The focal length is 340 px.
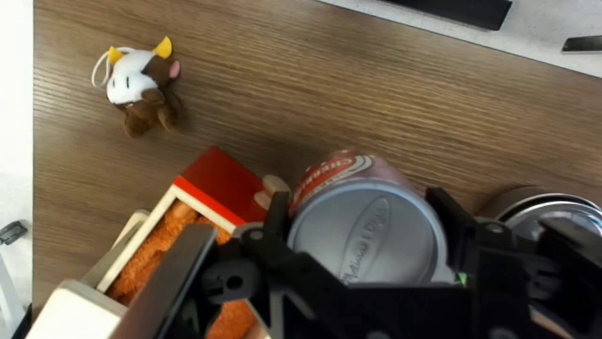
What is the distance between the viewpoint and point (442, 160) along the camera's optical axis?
29.7 cm

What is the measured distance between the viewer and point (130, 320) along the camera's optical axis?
3.19 inches

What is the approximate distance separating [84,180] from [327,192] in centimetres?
27.6

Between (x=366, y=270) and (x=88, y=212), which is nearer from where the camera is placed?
(x=366, y=270)

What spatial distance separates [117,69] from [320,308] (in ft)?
0.805

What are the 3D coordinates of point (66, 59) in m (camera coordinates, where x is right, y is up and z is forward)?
(-0.192, 0.091, 0.283)

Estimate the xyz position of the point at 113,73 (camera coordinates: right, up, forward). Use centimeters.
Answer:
(-13.8, 7.1, 25.5)

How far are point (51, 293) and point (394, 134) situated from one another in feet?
1.275

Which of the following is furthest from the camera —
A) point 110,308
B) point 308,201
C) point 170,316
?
point 110,308

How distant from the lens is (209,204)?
0.633 feet

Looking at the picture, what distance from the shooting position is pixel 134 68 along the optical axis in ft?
0.822

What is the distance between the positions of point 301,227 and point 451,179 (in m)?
0.205

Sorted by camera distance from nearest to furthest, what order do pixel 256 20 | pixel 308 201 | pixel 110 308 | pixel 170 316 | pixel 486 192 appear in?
pixel 170 316
pixel 308 201
pixel 110 308
pixel 256 20
pixel 486 192

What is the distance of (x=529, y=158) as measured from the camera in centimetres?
29.3

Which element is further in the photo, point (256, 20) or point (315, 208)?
point (256, 20)

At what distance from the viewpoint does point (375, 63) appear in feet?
0.888

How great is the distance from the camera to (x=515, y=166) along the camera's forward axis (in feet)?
0.972

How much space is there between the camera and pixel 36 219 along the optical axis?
0.339 metres

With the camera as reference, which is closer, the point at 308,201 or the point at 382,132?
the point at 308,201

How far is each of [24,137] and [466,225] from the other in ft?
1.305

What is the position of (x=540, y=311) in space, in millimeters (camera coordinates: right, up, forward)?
(80, -47, 115)

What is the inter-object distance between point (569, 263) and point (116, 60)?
0.972 feet

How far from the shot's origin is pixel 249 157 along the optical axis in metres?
0.307
